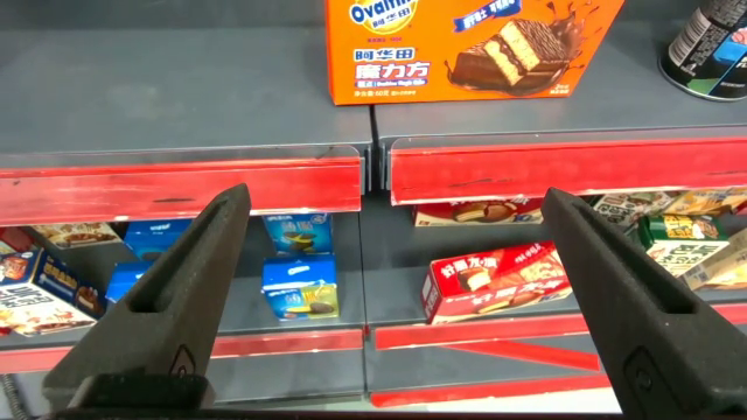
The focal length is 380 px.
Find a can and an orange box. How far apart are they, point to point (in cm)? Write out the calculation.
Can: at (704, 60), depth ~ 26.7 cm
Orange box: at (418, 50), depth ~ 24.9 cm
Offset across the image ~ 20.7 cm
Depth offset = 26.7 - 24.9 = 1.8 cm
Distance = sqrt(offset across the image**2 + depth offset**2) = sqrt(20.7**2 + 1.8**2) = 20.8 cm
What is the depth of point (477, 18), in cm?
23.1
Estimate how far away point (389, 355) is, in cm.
91.6
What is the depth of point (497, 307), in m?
0.580
